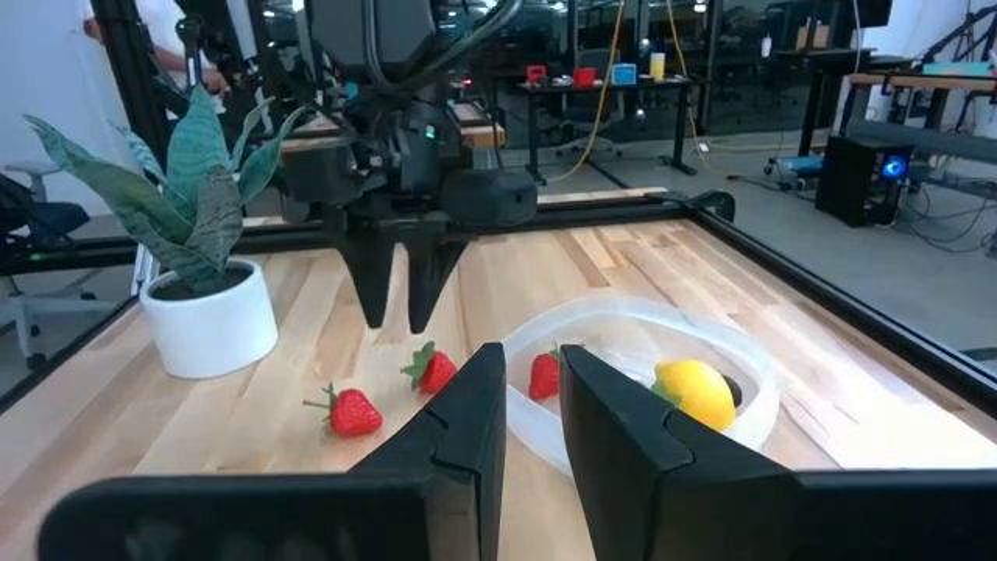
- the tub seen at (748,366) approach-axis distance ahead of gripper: 0.203 meters
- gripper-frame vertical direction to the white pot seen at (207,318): Down
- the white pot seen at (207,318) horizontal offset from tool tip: 0.249 meters to the left
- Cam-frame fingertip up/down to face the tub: Down
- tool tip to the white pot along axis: 0.280 meters
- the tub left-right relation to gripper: Right
